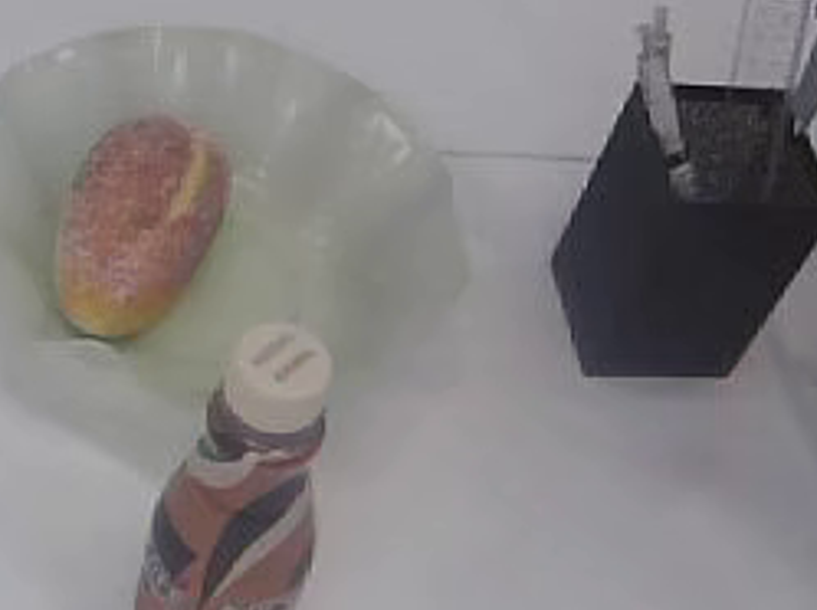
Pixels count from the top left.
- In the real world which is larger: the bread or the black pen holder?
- The black pen holder.
